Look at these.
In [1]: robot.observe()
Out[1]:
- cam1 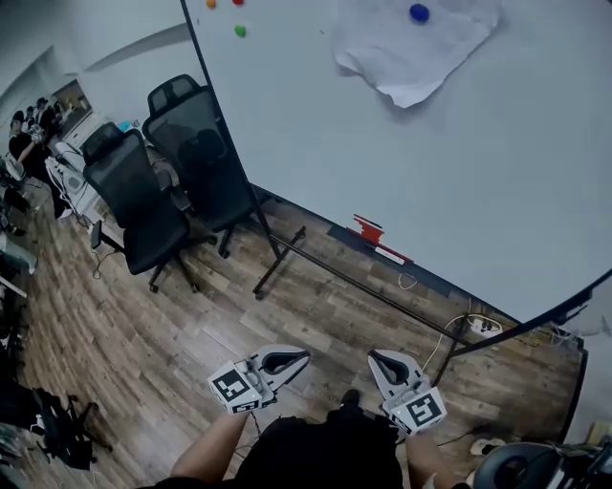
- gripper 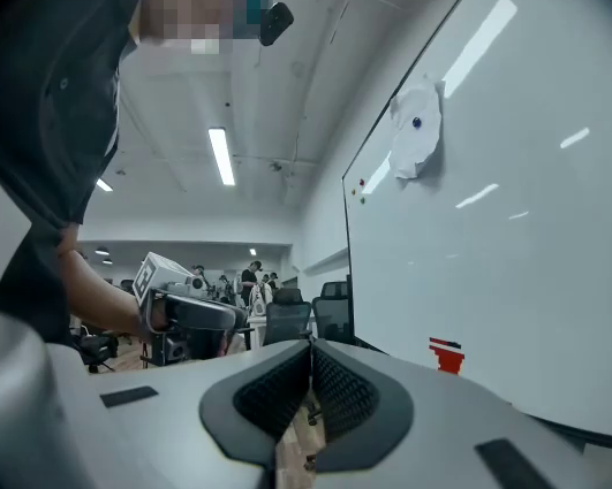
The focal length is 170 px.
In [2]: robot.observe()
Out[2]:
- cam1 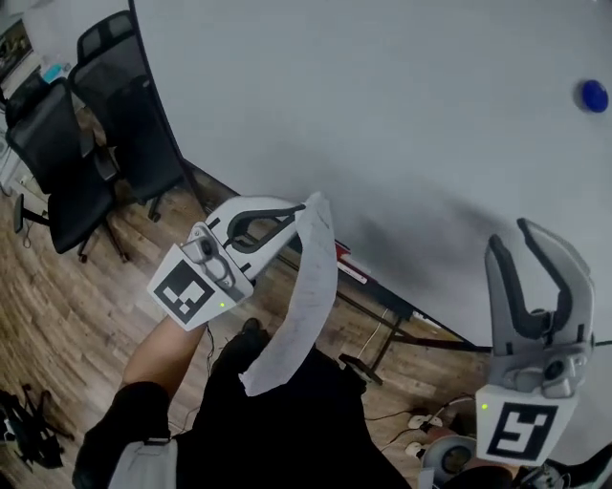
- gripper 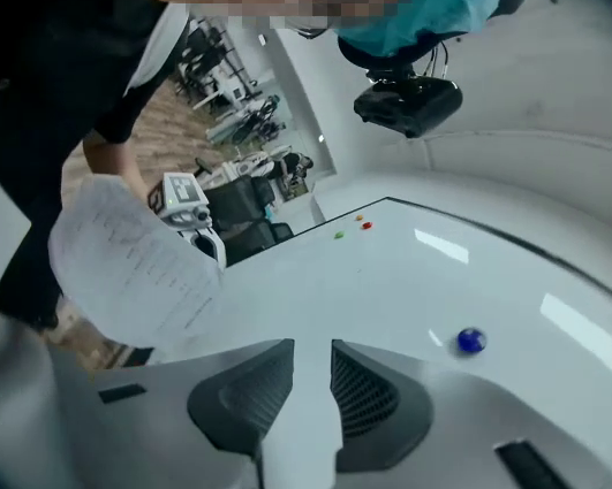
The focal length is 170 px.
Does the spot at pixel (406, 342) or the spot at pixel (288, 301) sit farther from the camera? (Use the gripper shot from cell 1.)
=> spot at pixel (288, 301)
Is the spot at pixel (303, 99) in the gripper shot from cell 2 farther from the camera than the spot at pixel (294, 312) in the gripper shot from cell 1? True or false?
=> true
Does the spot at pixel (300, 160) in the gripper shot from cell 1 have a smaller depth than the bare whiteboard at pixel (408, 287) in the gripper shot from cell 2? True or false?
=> false
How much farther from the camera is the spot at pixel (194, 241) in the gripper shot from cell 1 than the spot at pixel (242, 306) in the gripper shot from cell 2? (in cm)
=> 367.9
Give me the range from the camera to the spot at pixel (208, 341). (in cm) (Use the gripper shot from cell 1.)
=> 20.3
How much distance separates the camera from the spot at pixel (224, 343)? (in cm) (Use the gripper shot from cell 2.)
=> 30.4
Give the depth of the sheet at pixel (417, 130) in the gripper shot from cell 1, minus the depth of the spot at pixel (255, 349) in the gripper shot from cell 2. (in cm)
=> 31.6
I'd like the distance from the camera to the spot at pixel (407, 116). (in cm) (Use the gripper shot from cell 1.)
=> 43.9
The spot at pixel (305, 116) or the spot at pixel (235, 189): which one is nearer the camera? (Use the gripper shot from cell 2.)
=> spot at pixel (235, 189)
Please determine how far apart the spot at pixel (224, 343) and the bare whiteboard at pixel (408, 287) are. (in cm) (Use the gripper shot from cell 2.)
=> 35.4
